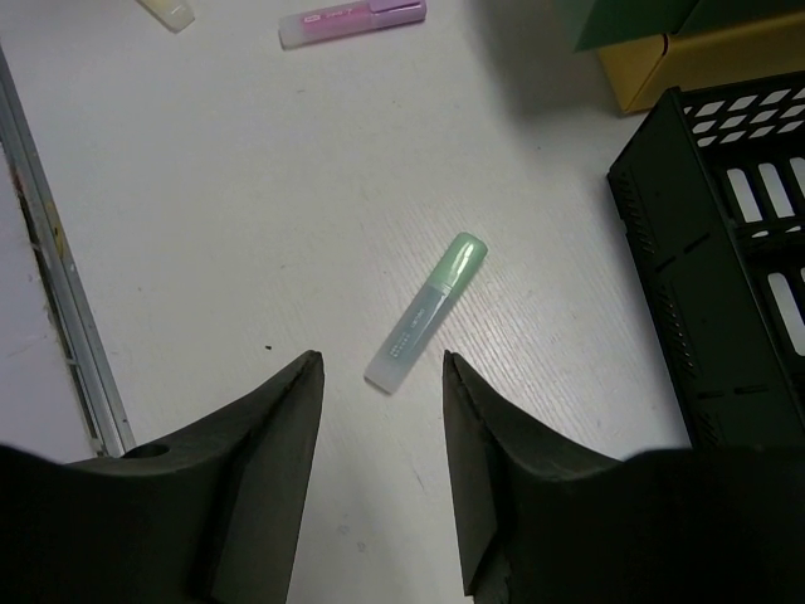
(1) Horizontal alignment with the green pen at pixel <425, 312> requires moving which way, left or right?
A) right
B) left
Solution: A)
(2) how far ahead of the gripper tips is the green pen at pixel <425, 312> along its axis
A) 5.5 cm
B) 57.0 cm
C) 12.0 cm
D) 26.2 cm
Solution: C)
